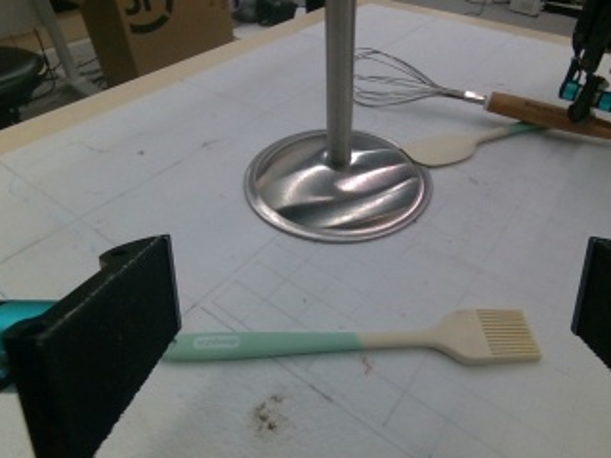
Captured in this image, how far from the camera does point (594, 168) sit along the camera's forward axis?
334mm

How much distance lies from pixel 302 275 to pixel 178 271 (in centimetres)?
7.8

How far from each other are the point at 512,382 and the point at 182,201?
0.813 feet

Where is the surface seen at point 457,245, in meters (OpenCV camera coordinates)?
(0.103, 0.011, 0.274)

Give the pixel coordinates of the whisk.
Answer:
(464, 92)

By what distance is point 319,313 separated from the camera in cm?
23.7

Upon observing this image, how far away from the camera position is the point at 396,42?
55.5 cm

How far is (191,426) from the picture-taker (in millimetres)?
194

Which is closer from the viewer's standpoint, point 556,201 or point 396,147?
point 556,201

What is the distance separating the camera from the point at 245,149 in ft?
1.207

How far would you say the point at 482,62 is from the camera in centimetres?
50.5

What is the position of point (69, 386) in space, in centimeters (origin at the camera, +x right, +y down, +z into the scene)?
(-3.5, 2.3, 6.4)

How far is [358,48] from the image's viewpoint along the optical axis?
541 mm

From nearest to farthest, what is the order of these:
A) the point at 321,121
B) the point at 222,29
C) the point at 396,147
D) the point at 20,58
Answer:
the point at 396,147
the point at 321,121
the point at 20,58
the point at 222,29

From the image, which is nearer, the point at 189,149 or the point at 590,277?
the point at 590,277

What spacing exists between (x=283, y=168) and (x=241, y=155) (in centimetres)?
4.7

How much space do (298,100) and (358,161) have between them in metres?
0.137

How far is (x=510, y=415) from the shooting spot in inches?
7.50
